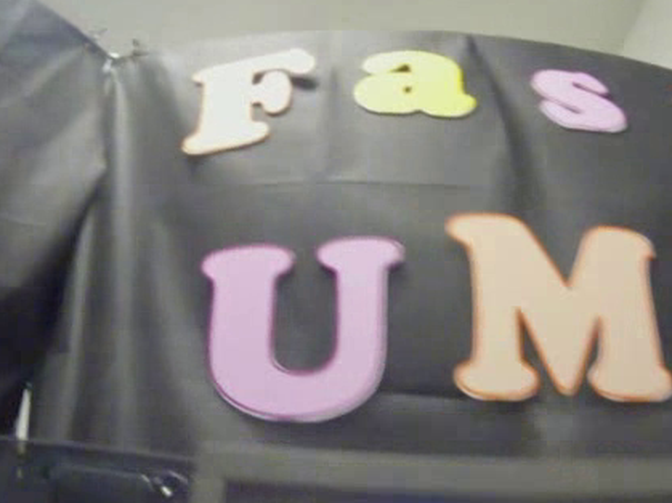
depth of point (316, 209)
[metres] Approximately 0.832 metres
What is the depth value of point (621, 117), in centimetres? Approximately 92.8 centimetres
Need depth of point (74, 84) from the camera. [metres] Approximately 0.988 metres
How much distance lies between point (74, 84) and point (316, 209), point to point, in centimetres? Approximately 63.9 centimetres
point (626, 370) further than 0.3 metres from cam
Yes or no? Yes
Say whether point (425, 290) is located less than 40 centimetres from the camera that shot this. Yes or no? No
